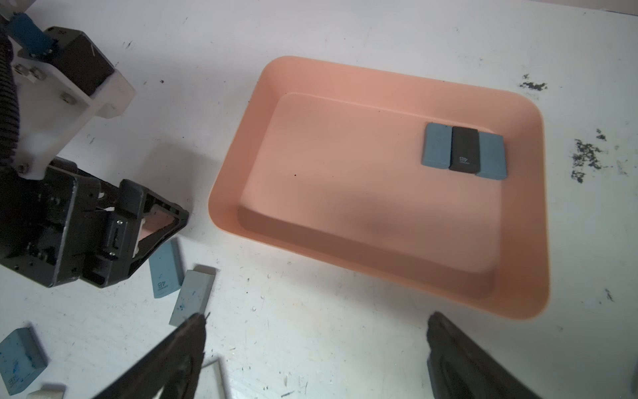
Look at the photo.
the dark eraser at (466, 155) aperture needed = 0.027 metres
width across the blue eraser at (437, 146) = 0.027 metres
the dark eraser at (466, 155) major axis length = 0.047 metres
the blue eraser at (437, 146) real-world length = 0.046 metres
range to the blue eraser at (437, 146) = 0.229 metres
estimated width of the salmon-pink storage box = 0.187 metres
